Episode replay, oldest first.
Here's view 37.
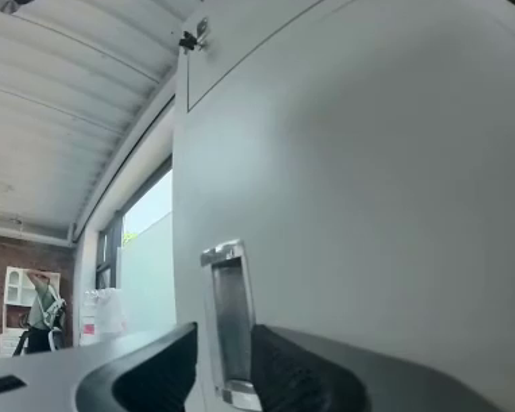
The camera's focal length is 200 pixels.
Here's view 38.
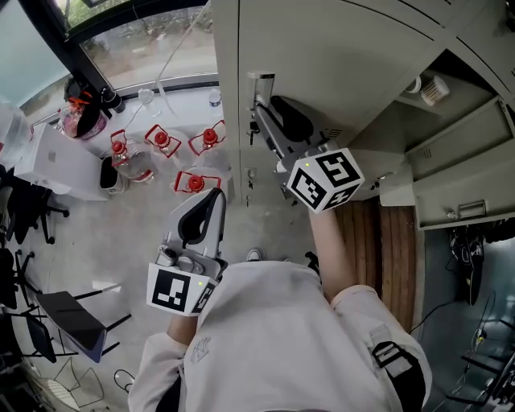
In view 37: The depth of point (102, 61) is 44 inches.
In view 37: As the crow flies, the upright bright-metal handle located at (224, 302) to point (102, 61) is 77 inches.
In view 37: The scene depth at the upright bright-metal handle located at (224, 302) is 5 inches.
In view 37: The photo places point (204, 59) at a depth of 10 inches.
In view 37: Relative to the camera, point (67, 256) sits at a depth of 112 inches.
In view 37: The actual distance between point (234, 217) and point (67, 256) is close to 181 inches.
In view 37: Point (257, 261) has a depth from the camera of 5 inches.
